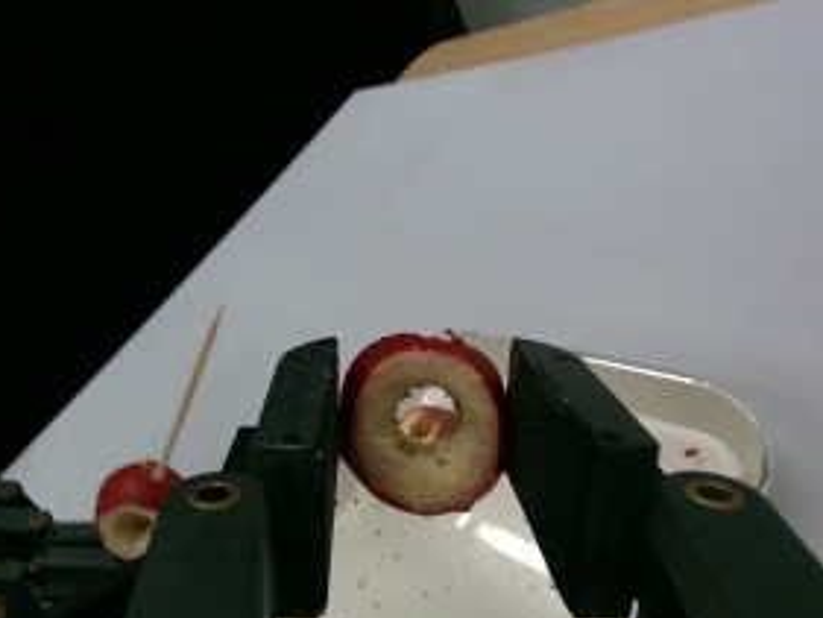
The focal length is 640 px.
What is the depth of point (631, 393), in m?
0.208
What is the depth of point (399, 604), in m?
0.218
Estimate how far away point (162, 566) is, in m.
0.060
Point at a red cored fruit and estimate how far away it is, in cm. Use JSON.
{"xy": [432, 370], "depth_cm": 9.4}
